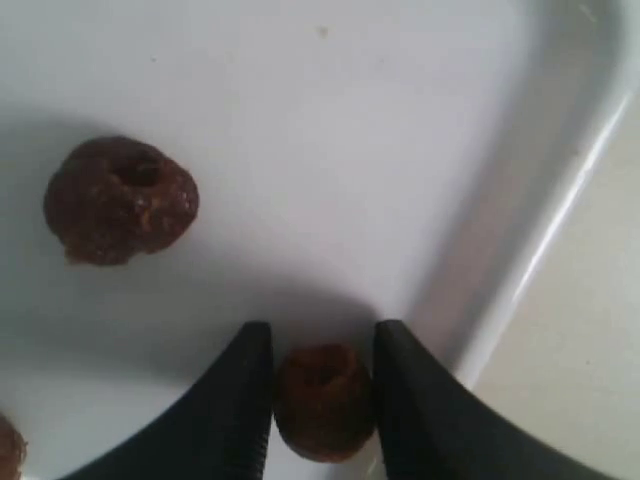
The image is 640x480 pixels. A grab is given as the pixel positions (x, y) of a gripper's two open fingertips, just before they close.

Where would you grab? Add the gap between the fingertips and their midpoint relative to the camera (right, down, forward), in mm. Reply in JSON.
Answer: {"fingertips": [[39, 105], [213, 273]], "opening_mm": 49, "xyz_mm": [-40, -6, 106]}

